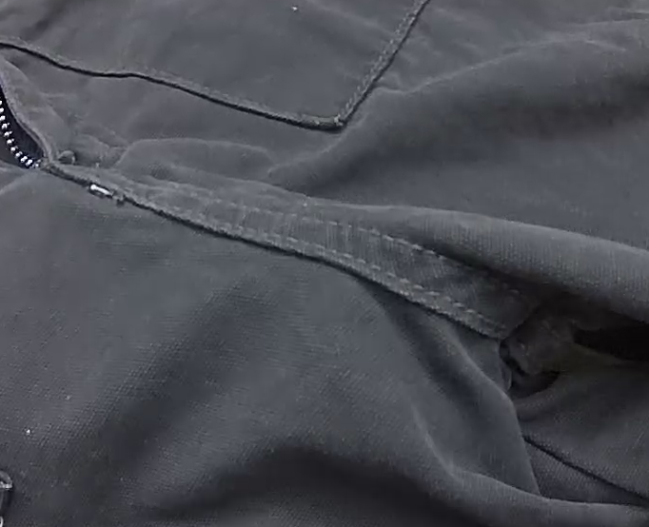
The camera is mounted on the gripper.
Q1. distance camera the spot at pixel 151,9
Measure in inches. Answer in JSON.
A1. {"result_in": 8.8}

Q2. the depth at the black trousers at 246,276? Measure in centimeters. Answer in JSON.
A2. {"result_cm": 13.8}

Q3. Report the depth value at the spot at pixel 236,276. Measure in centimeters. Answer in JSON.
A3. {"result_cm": 13.8}

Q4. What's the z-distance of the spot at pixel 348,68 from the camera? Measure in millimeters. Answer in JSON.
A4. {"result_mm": 204}

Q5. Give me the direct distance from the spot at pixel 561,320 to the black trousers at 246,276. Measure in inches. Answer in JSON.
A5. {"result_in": 2.5}

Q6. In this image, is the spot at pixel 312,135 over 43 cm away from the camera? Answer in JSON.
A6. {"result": false}

